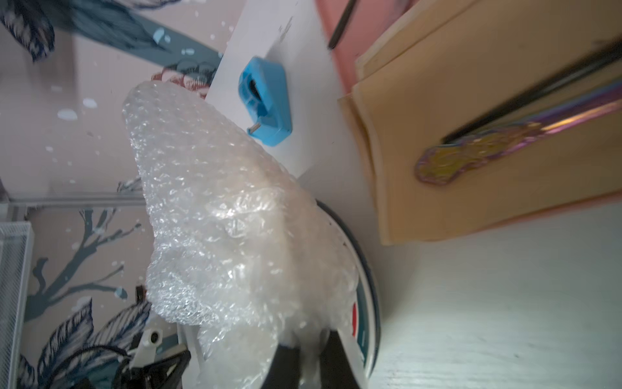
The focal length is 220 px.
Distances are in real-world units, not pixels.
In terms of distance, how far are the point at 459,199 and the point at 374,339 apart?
0.109 m

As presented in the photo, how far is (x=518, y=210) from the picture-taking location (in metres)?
0.121

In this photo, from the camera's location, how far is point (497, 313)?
138 mm

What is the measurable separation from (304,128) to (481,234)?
201mm

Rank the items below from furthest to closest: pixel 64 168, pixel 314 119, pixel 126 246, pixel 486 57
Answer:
pixel 126 246 > pixel 64 168 > pixel 314 119 > pixel 486 57

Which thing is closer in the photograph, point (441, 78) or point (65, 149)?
point (441, 78)

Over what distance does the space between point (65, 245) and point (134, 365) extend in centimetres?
51.7

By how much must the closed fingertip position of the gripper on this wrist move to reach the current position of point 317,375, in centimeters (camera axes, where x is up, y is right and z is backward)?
(-0.6, 0.2, 2.3)

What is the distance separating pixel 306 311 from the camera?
83 millimetres

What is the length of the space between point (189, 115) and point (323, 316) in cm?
13.8

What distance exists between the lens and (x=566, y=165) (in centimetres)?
11.1

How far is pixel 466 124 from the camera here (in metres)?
0.143

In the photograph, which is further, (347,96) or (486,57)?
(347,96)

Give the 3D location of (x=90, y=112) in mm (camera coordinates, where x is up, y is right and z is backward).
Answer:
(177, -517, -515)

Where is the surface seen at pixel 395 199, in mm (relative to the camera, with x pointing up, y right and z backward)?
(-5, 64, -161)

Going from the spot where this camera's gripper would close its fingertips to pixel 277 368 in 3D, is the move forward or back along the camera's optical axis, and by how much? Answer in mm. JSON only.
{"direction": "back", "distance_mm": 32}

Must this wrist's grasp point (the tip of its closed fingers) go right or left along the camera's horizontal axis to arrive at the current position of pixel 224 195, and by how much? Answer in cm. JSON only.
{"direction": "left", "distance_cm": 4.8}

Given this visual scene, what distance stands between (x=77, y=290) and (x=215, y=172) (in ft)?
2.825

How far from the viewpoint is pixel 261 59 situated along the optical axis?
27.6 centimetres

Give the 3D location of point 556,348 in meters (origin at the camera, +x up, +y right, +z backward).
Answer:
(-0.080, 0.136, -0.120)

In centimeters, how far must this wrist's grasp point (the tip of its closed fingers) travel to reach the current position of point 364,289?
8.1

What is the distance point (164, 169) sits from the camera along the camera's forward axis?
5.55 inches

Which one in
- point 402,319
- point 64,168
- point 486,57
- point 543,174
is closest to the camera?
point 543,174

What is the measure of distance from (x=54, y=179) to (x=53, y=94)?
319 millimetres

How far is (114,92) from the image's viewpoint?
1.622ft

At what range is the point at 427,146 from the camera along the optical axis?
0.521ft

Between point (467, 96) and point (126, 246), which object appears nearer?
point (467, 96)
